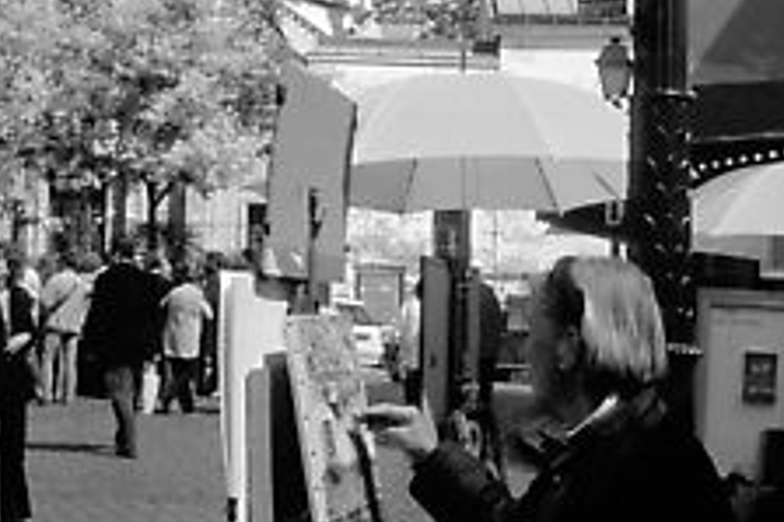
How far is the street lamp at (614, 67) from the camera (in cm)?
900.8
